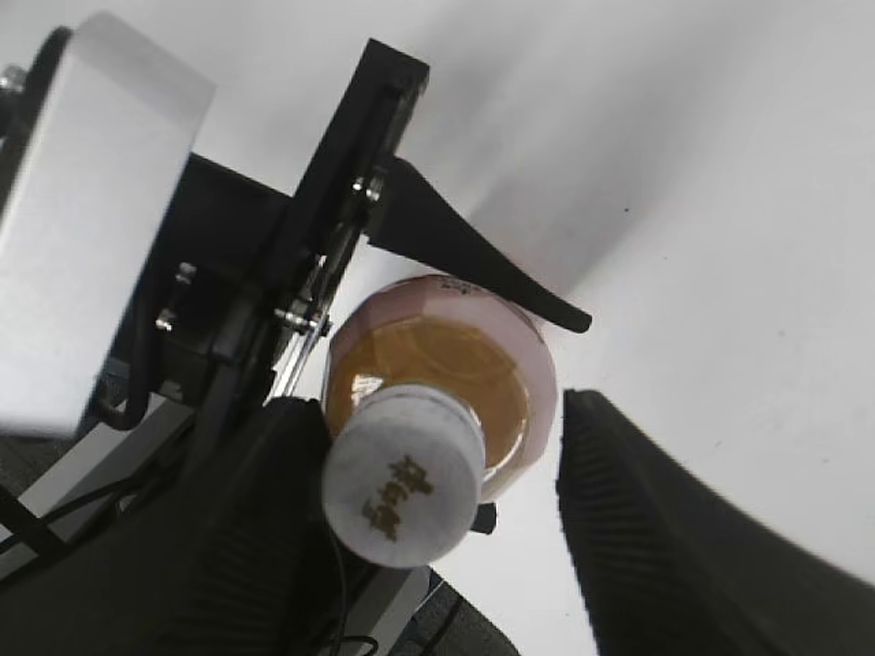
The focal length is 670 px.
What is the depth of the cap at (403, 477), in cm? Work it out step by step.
True span: about 3.4 cm
Opposite edges: (375, 562), (433, 389)
Span in pixels = sqrt((433 - 375)^2 + (562 - 389)^2) = 182 px
Depth = focal length * true span / span in pixels = 670 * 3.4 / 182 = 12.5 cm
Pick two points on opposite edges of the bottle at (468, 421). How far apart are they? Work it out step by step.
True span: about 5.8 cm
Opposite edges: (327, 421), (551, 421)
Span in pixels = 551 - 327 = 224 px
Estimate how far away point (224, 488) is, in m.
0.086
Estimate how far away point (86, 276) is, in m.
0.110
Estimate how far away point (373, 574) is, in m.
0.782
